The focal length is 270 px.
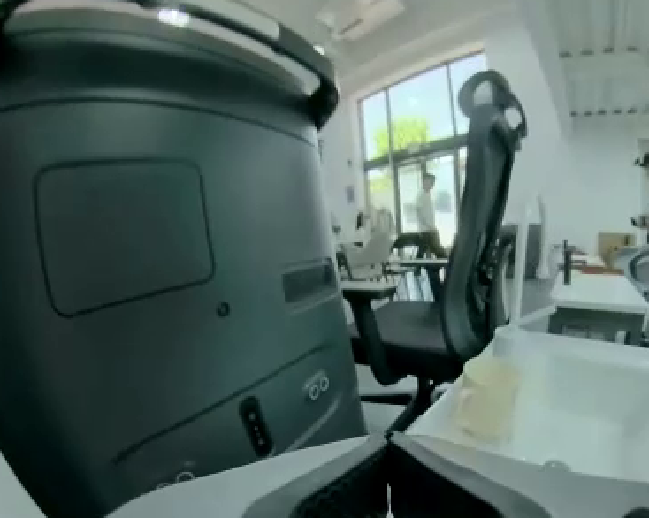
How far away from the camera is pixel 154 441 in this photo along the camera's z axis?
0.213 metres

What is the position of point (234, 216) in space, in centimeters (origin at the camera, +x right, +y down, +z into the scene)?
(-10.1, -4.9, 30.5)

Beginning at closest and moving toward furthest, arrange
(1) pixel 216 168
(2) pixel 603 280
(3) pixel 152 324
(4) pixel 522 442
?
(3) pixel 152 324 → (1) pixel 216 168 → (4) pixel 522 442 → (2) pixel 603 280

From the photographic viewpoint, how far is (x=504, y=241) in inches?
25.60

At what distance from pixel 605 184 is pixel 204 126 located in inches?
195.22

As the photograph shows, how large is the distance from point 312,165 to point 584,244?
4.664 m

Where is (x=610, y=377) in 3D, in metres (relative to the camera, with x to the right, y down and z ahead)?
(0.578, 0.225, 0.319)

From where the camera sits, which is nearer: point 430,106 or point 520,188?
point 520,188

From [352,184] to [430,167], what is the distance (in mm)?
2080

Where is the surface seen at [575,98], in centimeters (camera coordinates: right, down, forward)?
(311.6, -231.9, 238.2)

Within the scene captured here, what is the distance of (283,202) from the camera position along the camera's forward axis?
14.46 inches

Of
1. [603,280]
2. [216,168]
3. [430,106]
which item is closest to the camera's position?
[216,168]

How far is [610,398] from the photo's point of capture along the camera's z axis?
0.309 m

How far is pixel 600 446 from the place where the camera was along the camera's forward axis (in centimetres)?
26.9

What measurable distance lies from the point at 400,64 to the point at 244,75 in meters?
6.364

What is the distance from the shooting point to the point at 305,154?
1.363 ft

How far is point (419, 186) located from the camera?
5.614m

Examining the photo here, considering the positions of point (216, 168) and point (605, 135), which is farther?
point (605, 135)

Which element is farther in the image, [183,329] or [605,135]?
[605,135]

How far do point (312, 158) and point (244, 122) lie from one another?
13.7 cm

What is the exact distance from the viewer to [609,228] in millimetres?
2645

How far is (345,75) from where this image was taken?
5.918 meters

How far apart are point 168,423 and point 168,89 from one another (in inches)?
13.06
